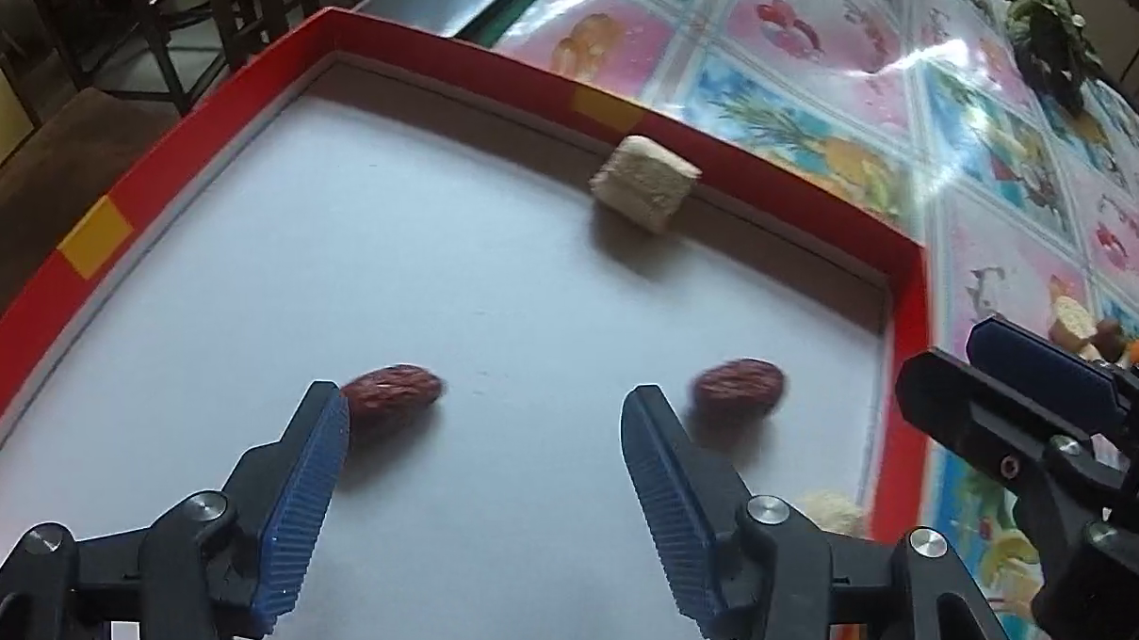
Is the red-walled tray near <20, 323> closest to the left or right edge of the photo? -> left
To shove the red-walled tray near <20, 323> toward the middle of the image, which side of it do you press on, left or right? -> left
